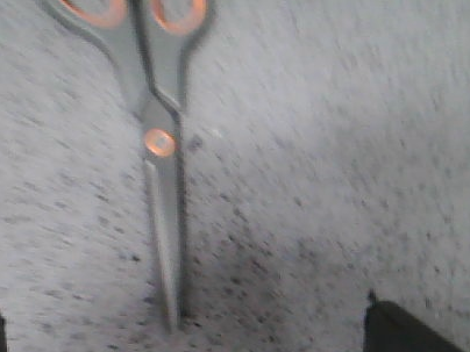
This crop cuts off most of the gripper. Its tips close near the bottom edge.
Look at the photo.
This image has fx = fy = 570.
Prompt: I need to know whether the scissors at 146,44 is less than 0.29 m from the hand's fingertips. Answer in JSON.
Response: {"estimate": true}

